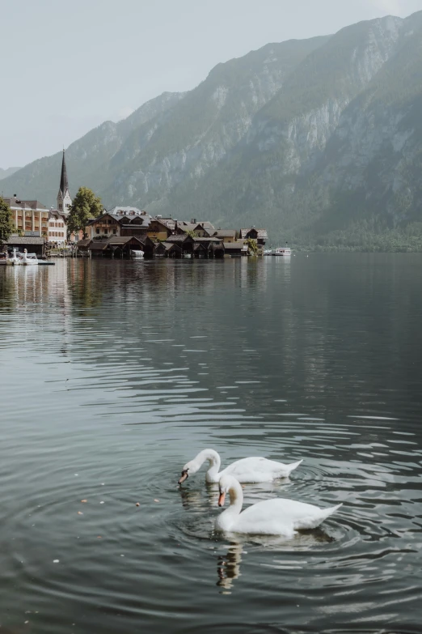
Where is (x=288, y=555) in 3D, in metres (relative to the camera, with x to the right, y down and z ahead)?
(1.19, 3.67, 12.51)

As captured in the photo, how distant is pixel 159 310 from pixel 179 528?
142 feet

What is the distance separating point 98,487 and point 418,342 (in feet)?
89.0

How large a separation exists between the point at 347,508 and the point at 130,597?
4.84m

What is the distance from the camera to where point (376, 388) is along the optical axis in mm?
27422

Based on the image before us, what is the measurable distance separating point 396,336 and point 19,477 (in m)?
29.5

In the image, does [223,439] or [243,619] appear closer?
[243,619]

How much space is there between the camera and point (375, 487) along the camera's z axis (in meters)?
15.8

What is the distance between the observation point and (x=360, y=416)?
22984 millimetres

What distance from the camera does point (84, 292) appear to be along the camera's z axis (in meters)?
74.5

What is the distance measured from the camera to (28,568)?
1198 centimetres

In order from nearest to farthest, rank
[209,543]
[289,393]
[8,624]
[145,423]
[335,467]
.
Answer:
1. [8,624]
2. [209,543]
3. [335,467]
4. [145,423]
5. [289,393]

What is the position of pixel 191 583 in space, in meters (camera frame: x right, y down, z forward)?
(-0.28, 3.77, 11.51)

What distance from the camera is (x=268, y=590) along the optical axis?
11289 millimetres

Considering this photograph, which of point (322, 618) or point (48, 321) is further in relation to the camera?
point (48, 321)

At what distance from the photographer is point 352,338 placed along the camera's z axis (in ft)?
137

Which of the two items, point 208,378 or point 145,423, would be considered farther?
point 208,378

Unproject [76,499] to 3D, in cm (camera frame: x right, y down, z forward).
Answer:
(-250, 338, 1509)

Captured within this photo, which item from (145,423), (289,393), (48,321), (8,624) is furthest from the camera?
(48,321)

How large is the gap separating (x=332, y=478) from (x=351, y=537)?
3169mm

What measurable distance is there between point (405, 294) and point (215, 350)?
147 feet

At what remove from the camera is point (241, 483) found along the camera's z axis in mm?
15906

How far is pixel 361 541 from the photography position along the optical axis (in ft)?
42.5
